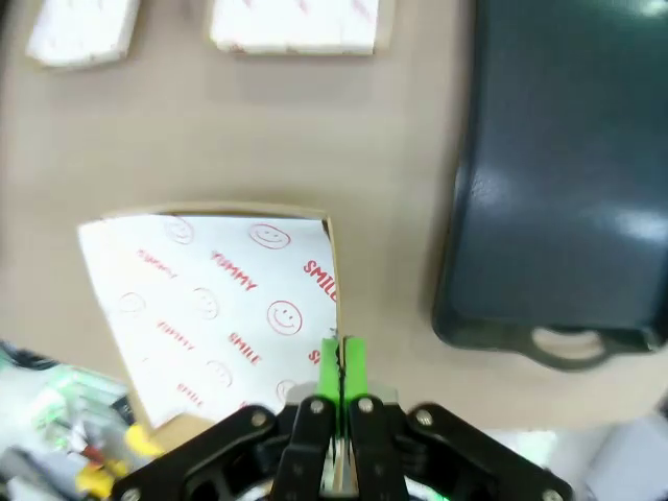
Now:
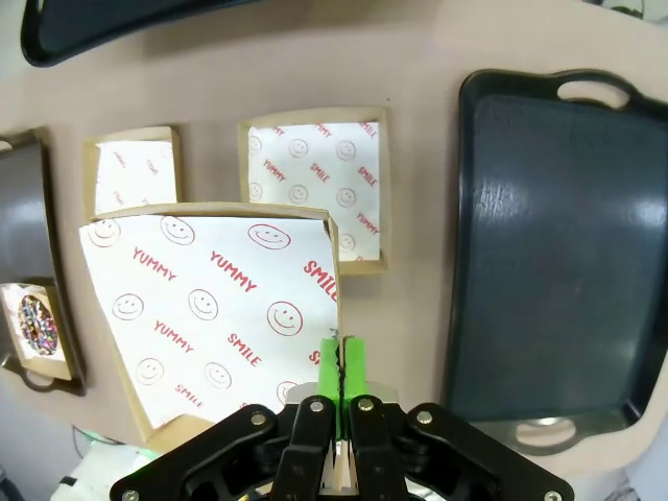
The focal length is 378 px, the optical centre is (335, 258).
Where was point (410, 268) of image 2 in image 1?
[407, 78]
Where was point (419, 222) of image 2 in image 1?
[420, 28]
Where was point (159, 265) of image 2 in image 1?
moved
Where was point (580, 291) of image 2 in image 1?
[605, 149]
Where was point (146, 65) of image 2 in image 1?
out of view
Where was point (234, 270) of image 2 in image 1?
moved
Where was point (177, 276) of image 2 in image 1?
moved
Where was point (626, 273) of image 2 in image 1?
[649, 144]
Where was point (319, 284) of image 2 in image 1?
moved
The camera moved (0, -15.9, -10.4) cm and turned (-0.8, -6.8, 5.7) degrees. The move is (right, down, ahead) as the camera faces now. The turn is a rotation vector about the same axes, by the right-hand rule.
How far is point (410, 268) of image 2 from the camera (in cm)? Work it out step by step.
Match in image 1: (407, 78)
Lens distortion: too large to triangulate
Depth ~ 36.2 cm
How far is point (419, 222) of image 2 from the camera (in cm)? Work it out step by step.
Match in image 1: (420, 28)
Lens distortion: too large to triangulate
Depth ~ 34.9 cm
